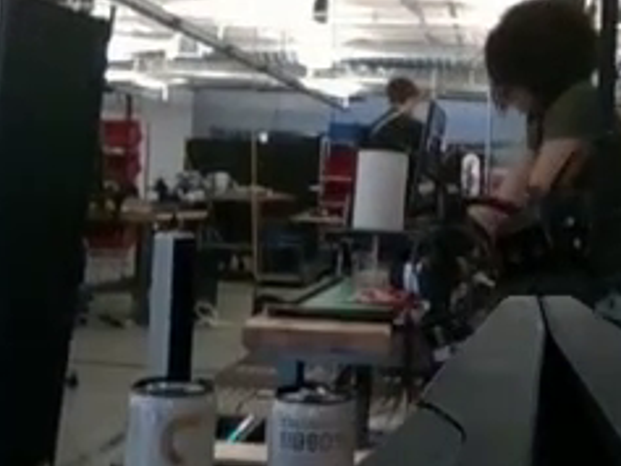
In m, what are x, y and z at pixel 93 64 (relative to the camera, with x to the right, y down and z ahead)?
(-0.819, -0.659, 3.470)

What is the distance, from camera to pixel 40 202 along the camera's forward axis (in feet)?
10.788

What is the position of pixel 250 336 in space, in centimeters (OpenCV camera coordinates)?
(-11.9, 22.0, 189.5)

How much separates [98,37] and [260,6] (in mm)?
2255

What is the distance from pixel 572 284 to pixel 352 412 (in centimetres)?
19.6

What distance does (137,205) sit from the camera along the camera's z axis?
18.181 ft

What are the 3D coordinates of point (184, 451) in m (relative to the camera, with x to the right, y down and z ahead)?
(-0.077, 0.141, 0.580)

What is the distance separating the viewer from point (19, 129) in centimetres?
313.9

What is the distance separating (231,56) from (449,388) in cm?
560.2

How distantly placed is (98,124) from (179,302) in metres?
0.779

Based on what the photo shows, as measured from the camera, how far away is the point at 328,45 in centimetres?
546.6

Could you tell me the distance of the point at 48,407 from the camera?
350.1 centimetres

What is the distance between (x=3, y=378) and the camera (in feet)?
10.622

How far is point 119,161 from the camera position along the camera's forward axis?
5.490 meters

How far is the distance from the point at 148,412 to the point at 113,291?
5.758 meters

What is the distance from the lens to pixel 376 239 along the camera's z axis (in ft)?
8.910

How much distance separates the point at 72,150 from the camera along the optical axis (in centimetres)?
342.3
